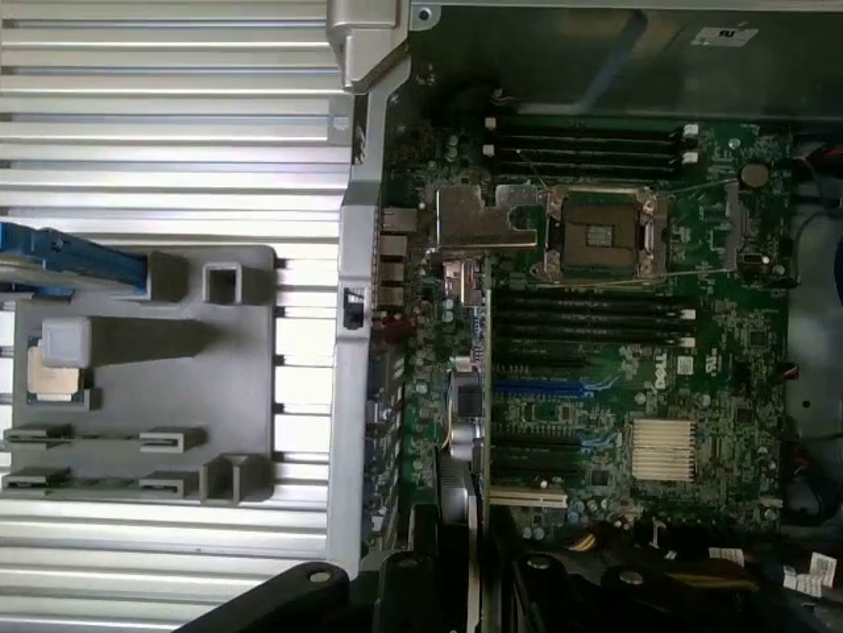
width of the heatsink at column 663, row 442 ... 4.6 centimetres.
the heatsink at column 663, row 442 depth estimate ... 38.2 centimetres.
